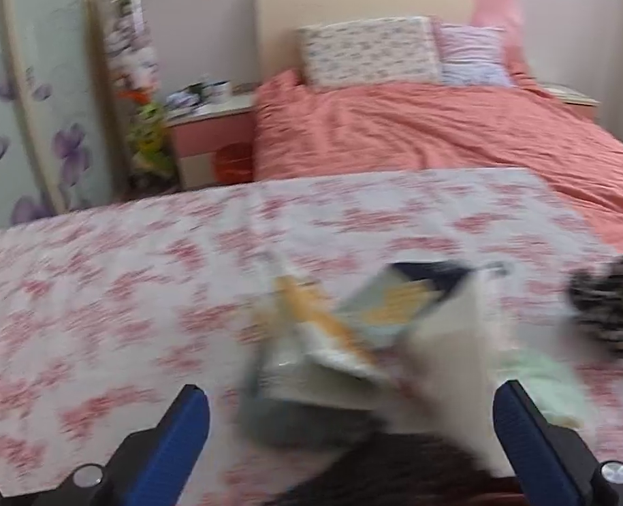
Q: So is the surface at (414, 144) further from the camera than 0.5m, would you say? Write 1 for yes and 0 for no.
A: 1
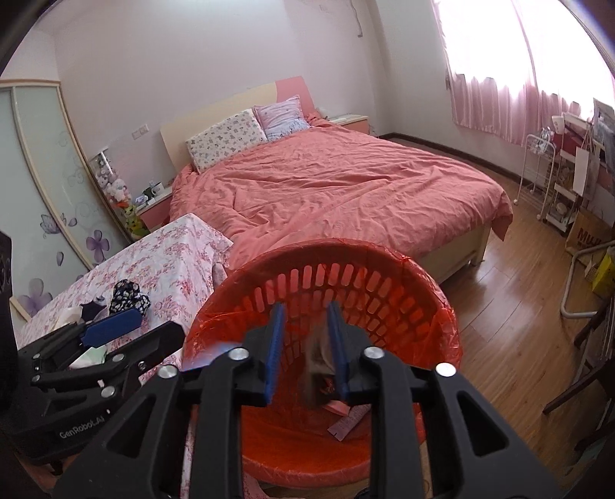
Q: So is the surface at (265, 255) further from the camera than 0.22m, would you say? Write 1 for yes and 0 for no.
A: 1
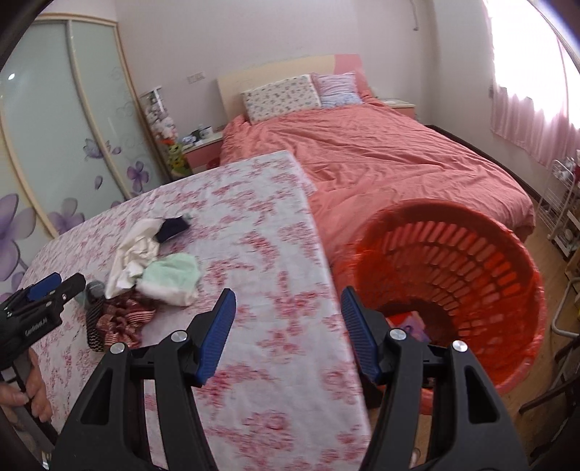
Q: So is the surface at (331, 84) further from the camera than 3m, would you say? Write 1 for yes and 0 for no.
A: 0
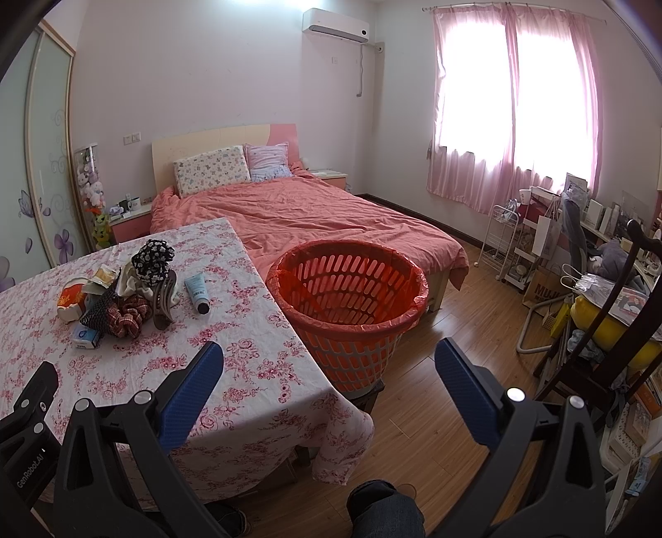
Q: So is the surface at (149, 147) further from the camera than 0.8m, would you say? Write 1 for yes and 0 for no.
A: 1
